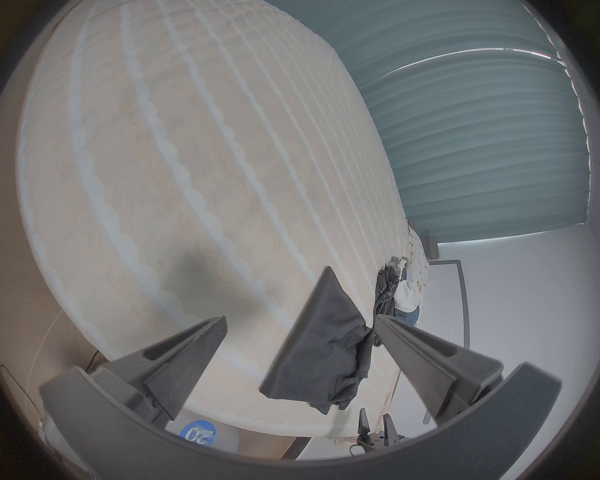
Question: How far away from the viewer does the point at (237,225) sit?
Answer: Its depth is about 170 mm.

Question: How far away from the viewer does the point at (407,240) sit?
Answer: Its depth is about 1042 mm.

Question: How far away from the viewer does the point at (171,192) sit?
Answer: Its depth is about 119 mm.

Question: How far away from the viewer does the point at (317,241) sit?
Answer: Its depth is about 270 mm.

